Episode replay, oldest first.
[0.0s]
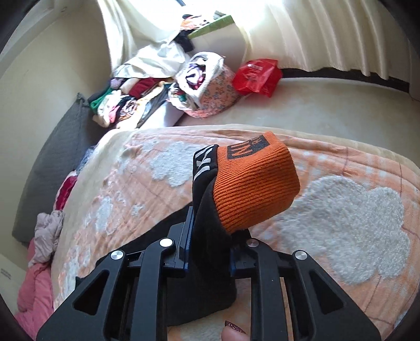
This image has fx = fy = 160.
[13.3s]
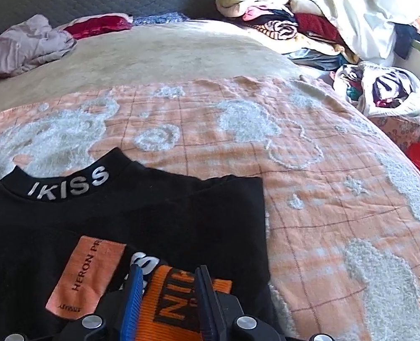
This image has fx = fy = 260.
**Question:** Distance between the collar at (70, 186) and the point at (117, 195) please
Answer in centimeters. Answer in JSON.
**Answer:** {"result_cm": 5.5}

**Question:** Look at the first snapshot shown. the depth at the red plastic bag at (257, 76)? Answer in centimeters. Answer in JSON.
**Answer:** {"result_cm": 96.3}

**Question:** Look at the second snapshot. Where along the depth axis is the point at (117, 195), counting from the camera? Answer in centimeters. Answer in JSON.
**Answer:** {"result_cm": 23.4}

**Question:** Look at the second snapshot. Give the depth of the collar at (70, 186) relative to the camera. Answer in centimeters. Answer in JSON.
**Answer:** {"result_cm": 23.5}

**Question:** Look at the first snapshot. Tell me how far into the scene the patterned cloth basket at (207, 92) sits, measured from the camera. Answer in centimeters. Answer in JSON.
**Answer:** {"result_cm": 109.9}

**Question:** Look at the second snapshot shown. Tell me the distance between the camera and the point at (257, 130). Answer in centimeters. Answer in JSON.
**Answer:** {"result_cm": 35.6}

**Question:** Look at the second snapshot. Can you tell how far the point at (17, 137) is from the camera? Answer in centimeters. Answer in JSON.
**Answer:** {"result_cm": 33.8}

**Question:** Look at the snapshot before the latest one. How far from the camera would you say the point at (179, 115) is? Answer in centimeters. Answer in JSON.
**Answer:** {"result_cm": 142.5}

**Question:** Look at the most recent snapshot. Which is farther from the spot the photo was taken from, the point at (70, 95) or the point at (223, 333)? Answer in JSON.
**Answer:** {"result": "point at (70, 95)"}

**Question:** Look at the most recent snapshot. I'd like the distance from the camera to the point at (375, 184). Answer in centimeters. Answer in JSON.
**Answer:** {"result_cm": 28.2}

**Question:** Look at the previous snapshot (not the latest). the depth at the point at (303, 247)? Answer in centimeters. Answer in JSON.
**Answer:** {"result_cm": 10.3}

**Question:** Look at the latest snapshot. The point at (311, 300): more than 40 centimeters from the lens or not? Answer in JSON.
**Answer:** {"result": false}

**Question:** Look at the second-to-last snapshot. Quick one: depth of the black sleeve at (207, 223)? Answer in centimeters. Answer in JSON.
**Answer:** {"result_cm": 8.2}

